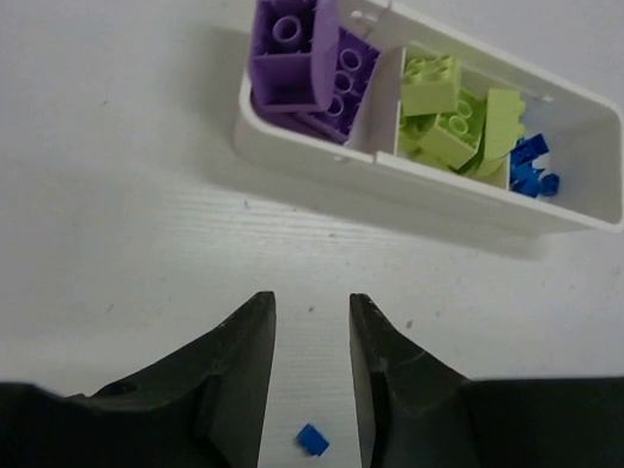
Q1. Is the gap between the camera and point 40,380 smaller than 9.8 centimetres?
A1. No.

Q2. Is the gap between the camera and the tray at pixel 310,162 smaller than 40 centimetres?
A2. Yes.

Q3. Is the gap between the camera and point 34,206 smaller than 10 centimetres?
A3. No.

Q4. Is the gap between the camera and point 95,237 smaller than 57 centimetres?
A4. Yes.

